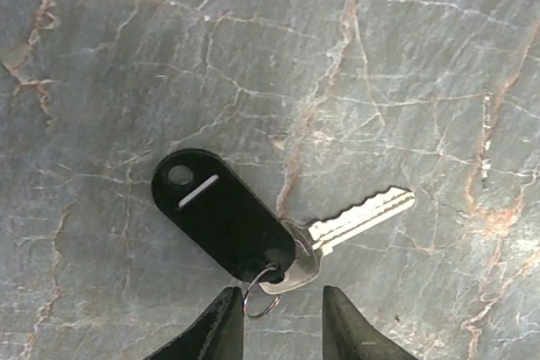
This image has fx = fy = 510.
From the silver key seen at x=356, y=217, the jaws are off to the left as seen in the photo.
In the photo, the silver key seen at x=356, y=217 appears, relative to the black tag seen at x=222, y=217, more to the right.
